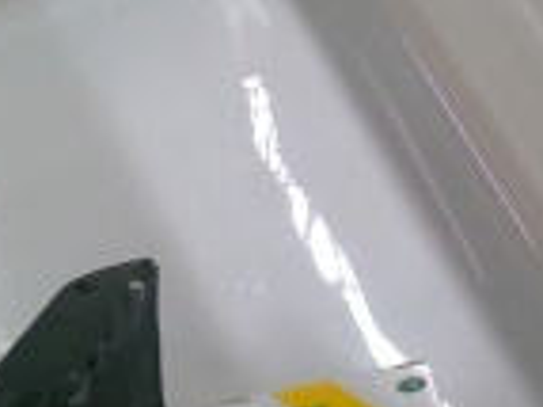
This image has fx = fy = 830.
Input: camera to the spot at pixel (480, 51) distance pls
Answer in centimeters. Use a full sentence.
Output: The z-distance from the camera to the spot at pixel (480, 51) is 22.7 cm.
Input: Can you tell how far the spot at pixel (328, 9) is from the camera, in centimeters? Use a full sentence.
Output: Measured from the camera, the spot at pixel (328, 9) is 25.1 cm away.
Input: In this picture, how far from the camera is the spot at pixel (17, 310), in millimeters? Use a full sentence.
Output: The spot at pixel (17, 310) has a depth from the camera of 221 mm.
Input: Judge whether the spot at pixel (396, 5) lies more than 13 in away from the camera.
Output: No
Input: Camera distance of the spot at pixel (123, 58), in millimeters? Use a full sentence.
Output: Relative to the camera, the spot at pixel (123, 58) sits at a depth of 247 mm.
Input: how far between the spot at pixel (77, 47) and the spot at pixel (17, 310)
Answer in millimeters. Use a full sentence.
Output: The spot at pixel (17, 310) lies at a distance from the spot at pixel (77, 47) of about 79 mm.
